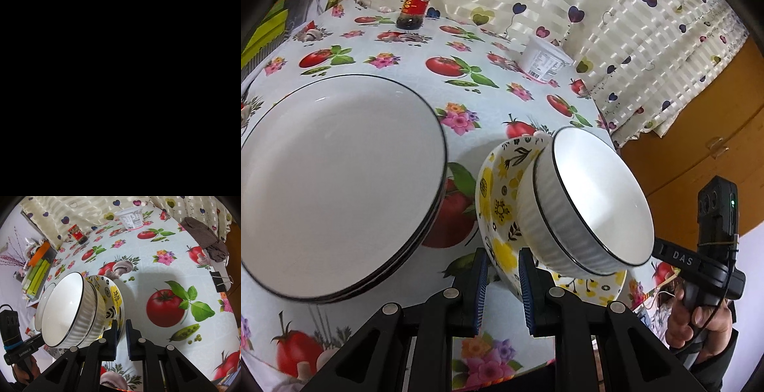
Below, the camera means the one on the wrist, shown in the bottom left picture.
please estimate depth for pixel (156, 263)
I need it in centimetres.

I'd say 18.6 centimetres.

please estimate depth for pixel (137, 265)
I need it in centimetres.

I'd say 20.5 centimetres.

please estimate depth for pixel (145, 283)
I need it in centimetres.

I'd say 17.7 centimetres.

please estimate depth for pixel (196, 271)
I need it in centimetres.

I'd say 13.8 centimetres.

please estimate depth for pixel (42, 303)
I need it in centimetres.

I'd say 27.5 centimetres.

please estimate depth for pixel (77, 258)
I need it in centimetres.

I'd say 37.6 centimetres.

